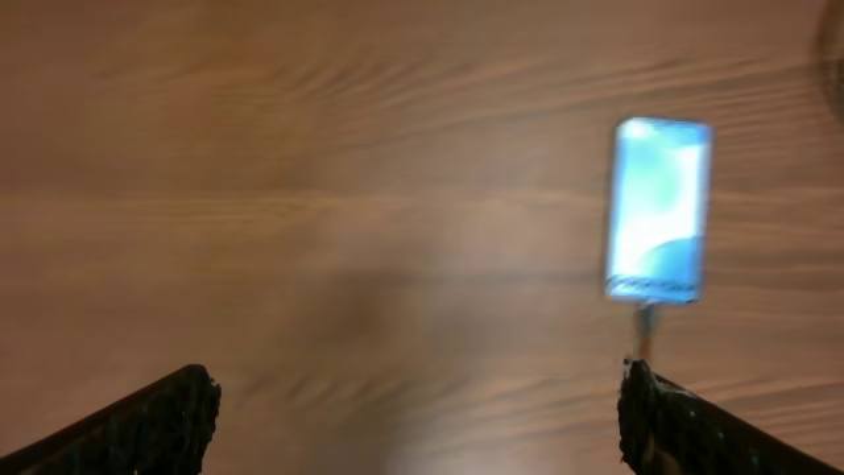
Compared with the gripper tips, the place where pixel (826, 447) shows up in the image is lower.
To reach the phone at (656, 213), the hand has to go right.
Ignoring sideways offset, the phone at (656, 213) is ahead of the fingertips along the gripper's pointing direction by 27.7 centimeters.
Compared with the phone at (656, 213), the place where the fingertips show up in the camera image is lower.
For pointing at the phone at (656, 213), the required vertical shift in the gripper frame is down.
